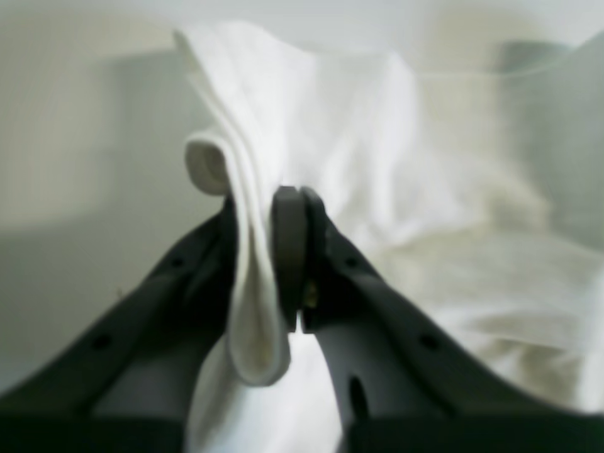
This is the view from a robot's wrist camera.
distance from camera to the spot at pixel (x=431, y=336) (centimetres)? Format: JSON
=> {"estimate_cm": 6.6}
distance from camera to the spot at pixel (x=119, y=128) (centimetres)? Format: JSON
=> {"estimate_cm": 14.0}
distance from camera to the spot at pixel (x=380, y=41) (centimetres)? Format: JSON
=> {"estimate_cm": 14.4}
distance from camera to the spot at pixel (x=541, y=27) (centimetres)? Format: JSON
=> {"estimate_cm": 14.9}
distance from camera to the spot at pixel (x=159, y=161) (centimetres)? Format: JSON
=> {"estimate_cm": 14.3}
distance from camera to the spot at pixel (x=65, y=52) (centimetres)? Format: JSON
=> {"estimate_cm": 13.4}
